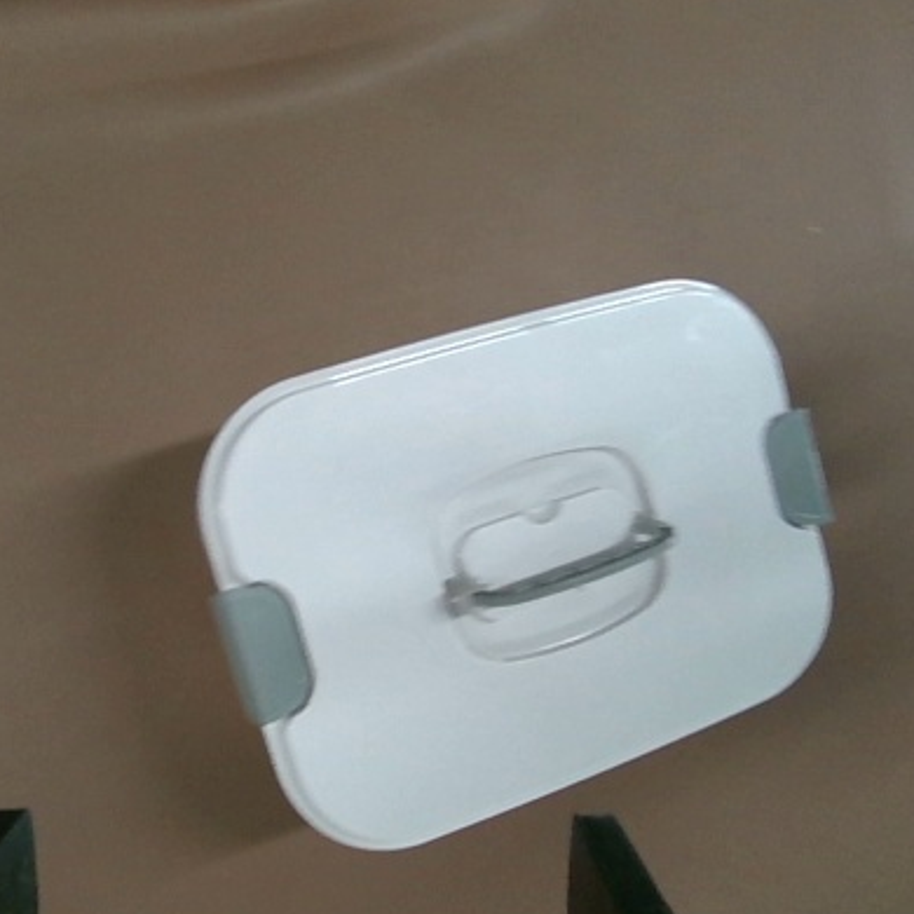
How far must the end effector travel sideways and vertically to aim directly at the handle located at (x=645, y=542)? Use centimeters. right by 16.1 cm / up by 2.2 cm
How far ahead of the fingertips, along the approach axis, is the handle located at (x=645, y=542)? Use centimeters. 31.7 cm
